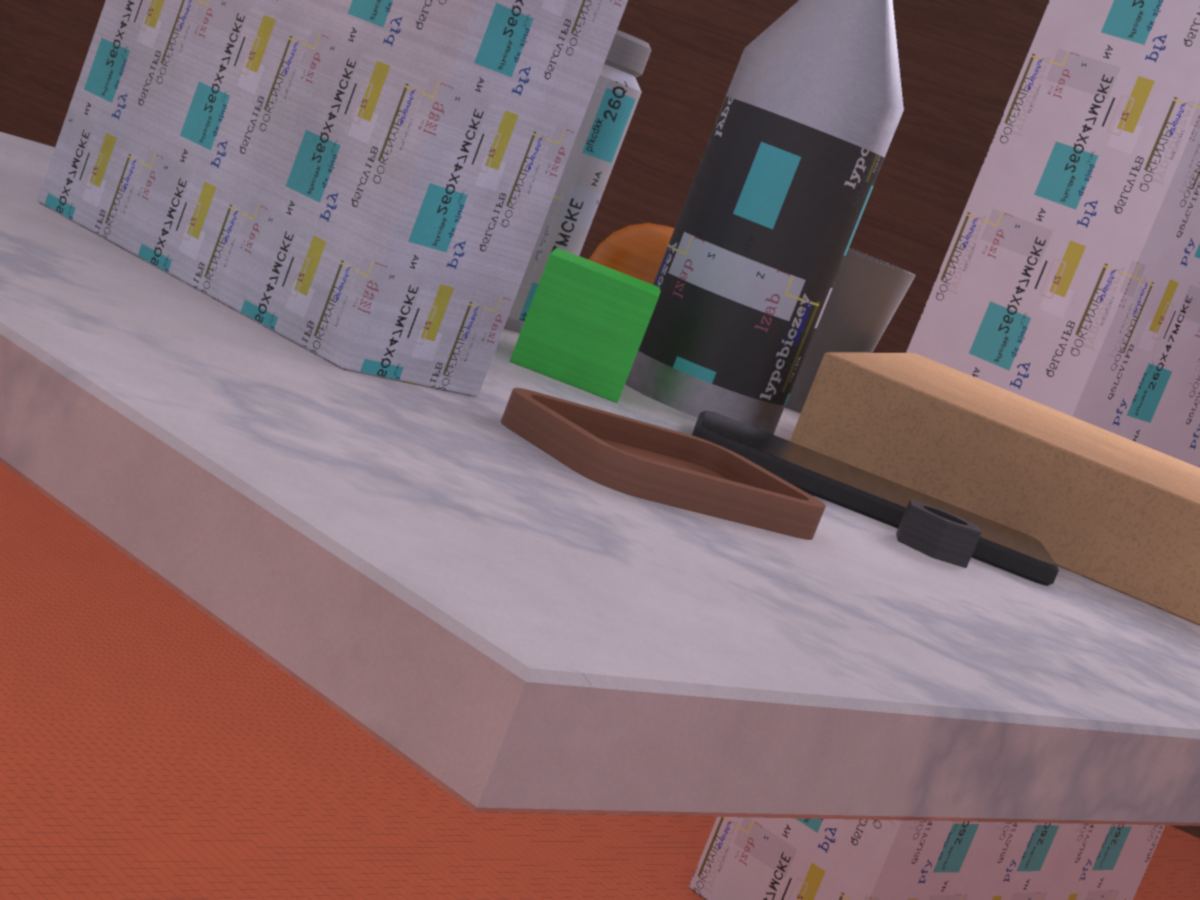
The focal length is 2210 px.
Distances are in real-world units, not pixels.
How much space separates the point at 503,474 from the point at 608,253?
1.362 ft

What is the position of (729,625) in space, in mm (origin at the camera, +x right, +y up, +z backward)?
(30, -41, -519)

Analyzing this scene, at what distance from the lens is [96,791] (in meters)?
2.067

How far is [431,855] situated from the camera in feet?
7.333

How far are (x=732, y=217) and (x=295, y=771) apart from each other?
1.552m

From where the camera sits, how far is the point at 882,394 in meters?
0.879

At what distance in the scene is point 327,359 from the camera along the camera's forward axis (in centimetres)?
67.2

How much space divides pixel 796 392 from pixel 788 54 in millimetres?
226

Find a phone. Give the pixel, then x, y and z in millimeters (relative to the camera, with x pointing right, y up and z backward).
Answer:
[871,493], at (98, -16, -794)

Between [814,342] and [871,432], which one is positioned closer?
[871,432]

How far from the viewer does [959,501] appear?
872 mm

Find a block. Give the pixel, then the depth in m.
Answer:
(585, 324), 0.834 m

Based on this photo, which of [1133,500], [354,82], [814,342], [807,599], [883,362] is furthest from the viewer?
[814,342]

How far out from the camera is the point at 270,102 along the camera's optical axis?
0.703 metres

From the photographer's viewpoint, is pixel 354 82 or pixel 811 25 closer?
pixel 354 82

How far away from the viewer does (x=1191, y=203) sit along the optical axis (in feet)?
7.236

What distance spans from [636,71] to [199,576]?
1.648 feet

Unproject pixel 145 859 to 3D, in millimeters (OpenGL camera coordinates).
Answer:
(-403, -364, -1958)

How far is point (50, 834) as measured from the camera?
1.933 meters
